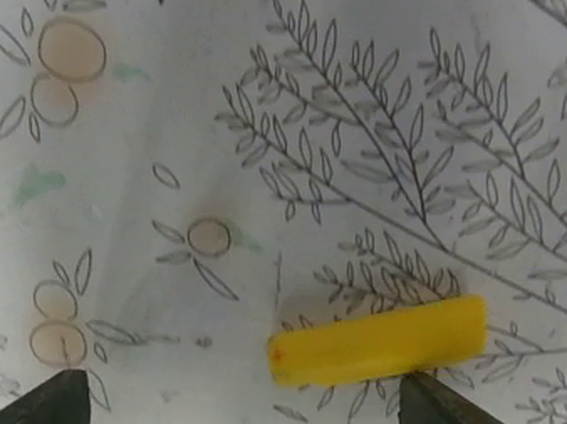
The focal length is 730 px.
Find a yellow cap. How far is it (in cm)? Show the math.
Pixel: (430, 336)
Endpoints: (271, 368), (485, 325)
Span in the image = √((485 − 271)² + (368 − 325)²) = 218 px
Real span ≈ 4.2 cm
Distance from the camera = focal length × real span ÷ span in the image = 730 × 4.2 ÷ 218 = 14.1 cm
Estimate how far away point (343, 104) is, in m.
0.132
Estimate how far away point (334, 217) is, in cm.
14.0
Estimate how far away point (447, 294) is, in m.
0.144
